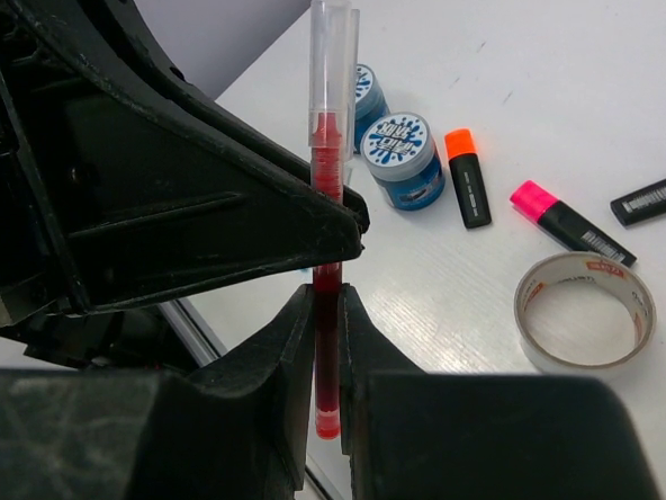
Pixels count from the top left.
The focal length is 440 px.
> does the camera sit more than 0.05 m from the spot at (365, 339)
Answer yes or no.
Yes.
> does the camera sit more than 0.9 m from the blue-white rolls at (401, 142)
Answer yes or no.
No.
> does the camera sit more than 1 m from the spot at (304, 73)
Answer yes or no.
No.
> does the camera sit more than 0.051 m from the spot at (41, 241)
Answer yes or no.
Yes.
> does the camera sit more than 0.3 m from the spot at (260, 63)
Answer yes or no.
Yes.
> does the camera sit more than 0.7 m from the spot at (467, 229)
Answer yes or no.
No.
